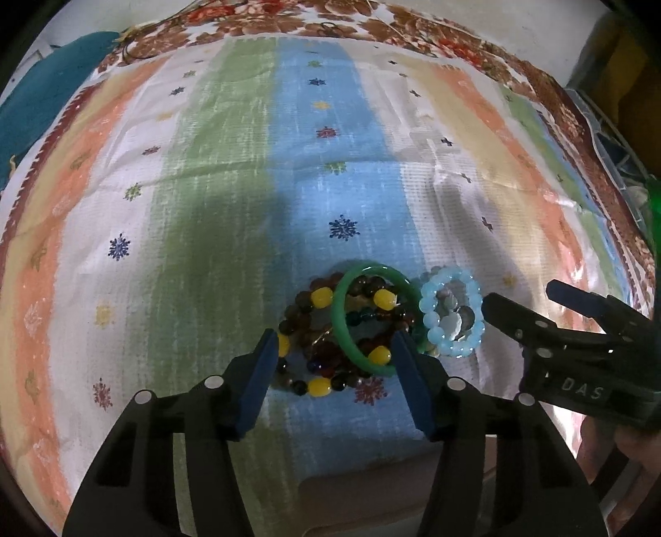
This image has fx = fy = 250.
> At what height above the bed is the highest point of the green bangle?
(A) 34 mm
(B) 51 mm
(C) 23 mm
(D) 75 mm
(C) 23 mm
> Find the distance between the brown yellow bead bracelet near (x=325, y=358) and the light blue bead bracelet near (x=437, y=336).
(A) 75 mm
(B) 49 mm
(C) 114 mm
(A) 75 mm
